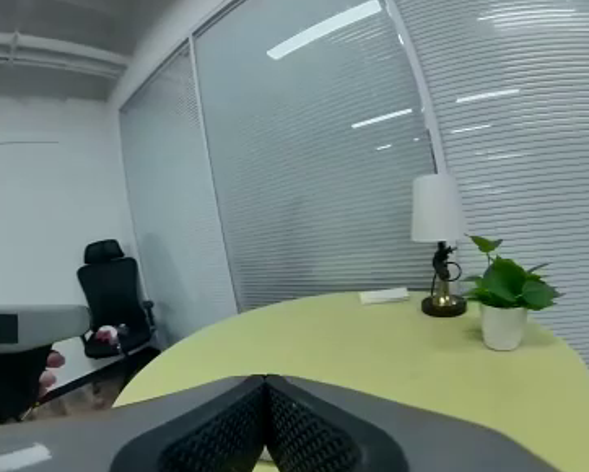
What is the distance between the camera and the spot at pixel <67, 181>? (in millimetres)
1538

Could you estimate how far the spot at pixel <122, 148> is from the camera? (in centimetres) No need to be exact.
182

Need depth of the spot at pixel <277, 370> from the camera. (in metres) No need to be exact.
0.49

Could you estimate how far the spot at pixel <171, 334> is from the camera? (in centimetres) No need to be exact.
180

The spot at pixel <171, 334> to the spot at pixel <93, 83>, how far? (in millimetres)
2529

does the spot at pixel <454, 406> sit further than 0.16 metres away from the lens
Yes.

